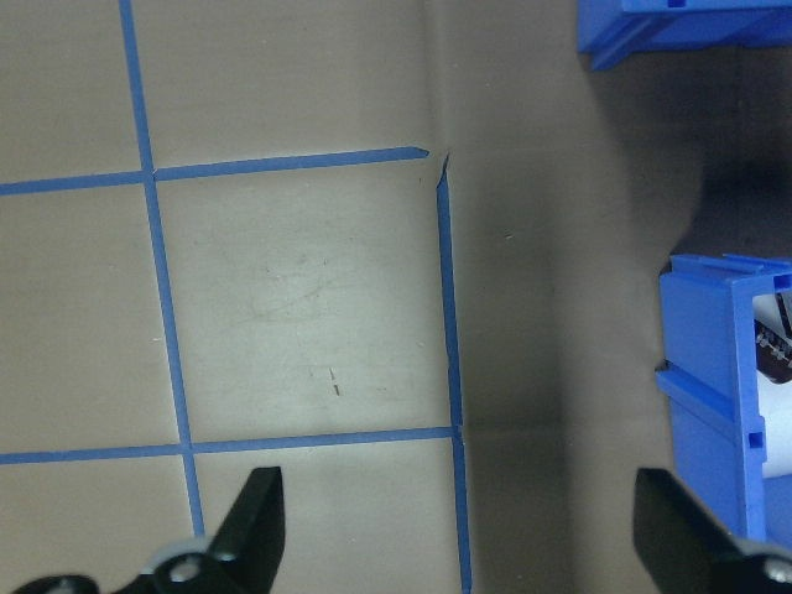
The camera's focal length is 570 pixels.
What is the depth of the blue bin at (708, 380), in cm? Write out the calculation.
Actual span ~ 18.8 cm
Opposite edges: (724, 258), (724, 522)
Apparent span = 522 - 258 = 264 px
Depth = focal length * actual span / apparent span = 570 * 18.8 / 264 = 40.6 cm
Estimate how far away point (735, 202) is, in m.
0.463
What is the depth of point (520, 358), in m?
0.486
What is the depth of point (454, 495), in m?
0.505
